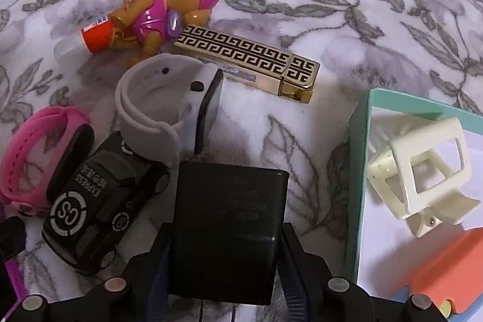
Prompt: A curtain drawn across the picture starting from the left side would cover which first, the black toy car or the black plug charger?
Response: the black toy car

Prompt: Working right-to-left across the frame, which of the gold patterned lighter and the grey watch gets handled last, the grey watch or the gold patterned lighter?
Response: the grey watch

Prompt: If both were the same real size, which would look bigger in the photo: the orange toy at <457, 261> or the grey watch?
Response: the orange toy

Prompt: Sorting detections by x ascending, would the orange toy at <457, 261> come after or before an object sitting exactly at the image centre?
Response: after

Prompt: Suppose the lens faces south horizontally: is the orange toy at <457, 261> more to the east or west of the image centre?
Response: west

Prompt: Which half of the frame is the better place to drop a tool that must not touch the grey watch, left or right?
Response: right

